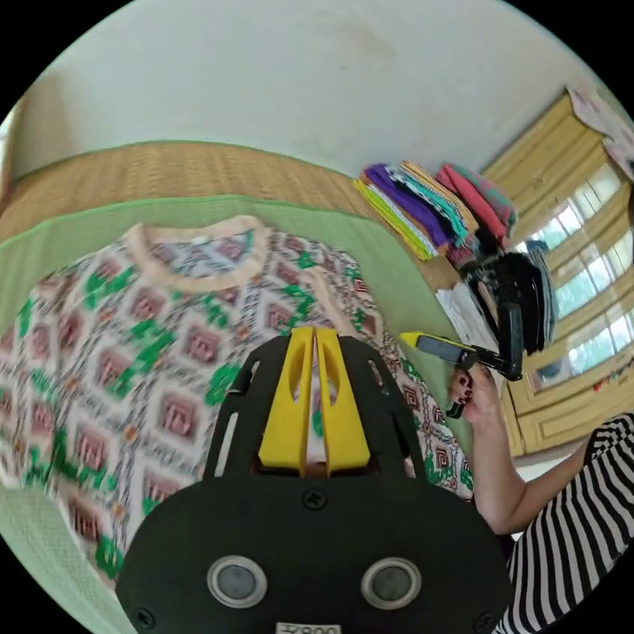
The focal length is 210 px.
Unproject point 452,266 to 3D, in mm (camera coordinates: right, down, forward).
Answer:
(611, -240, 854)

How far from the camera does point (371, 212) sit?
25.95 inches

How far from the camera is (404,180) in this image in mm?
621

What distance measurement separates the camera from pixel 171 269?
0.772 ft

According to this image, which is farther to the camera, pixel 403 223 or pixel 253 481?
pixel 403 223

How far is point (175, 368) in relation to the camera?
19.0 cm

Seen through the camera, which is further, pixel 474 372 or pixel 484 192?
pixel 484 192

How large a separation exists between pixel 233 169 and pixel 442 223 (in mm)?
617

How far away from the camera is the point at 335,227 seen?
0.476 meters

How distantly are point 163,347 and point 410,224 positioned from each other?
0.767 meters

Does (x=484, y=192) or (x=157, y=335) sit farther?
(x=484, y=192)

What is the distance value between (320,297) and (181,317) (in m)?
0.201

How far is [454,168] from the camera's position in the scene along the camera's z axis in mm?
759

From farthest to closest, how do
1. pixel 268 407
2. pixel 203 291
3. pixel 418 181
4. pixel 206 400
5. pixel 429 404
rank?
pixel 418 181, pixel 429 404, pixel 203 291, pixel 206 400, pixel 268 407

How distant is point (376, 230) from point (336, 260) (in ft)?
0.891

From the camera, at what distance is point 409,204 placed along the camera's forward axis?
2.075 ft

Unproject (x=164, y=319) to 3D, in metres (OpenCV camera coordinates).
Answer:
(-0.171, -0.001, 0.206)

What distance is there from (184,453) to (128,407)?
72 millimetres

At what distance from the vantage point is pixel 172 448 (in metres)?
0.150

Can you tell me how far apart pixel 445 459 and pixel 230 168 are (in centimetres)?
74.4

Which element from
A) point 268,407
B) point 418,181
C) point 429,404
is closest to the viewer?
point 268,407

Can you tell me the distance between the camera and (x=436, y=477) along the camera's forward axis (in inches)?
10.26

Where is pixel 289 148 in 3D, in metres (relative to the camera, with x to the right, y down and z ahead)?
(-0.084, -0.535, 0.564)
